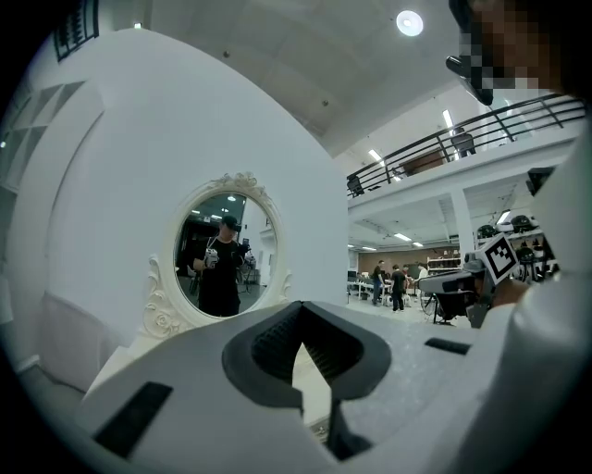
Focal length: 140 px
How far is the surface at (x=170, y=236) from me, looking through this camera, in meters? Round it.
roughly 0.42 meters
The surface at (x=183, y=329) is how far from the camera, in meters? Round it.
roughly 0.38 meters
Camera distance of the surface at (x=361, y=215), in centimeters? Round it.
roughly 298 centimeters
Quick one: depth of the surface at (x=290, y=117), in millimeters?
roughly 874 millimeters
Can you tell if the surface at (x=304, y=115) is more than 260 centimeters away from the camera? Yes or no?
yes
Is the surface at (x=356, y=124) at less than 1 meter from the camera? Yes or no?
no
